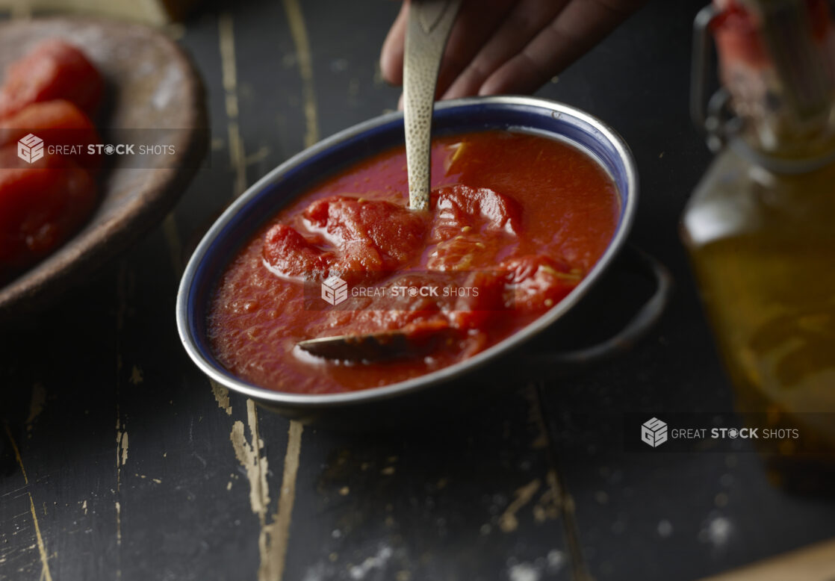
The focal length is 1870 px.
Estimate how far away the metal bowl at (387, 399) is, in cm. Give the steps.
Edges: (175, 322), (638, 195)
Real size ≈ 18.7 cm
Size in the image = √((638 − 175)² + (322 − 195)²) = 480 px
Distance = focal length × real size ÷ size in the image = 1870 × 18.7 ÷ 480 = 72.9 cm
